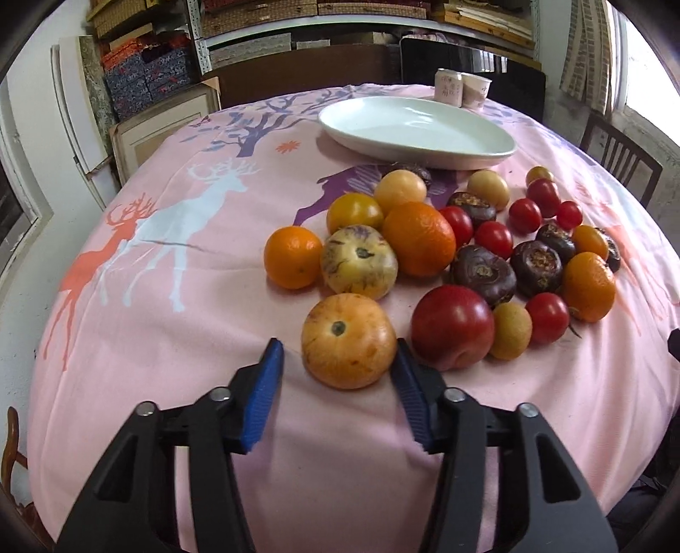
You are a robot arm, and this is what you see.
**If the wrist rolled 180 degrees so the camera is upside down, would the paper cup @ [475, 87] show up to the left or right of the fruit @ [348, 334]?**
left

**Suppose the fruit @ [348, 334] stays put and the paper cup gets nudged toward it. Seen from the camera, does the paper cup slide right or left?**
left

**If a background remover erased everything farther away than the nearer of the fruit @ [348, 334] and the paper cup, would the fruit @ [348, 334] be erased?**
no

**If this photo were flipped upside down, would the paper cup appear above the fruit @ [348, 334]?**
no

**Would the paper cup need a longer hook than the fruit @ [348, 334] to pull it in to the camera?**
yes

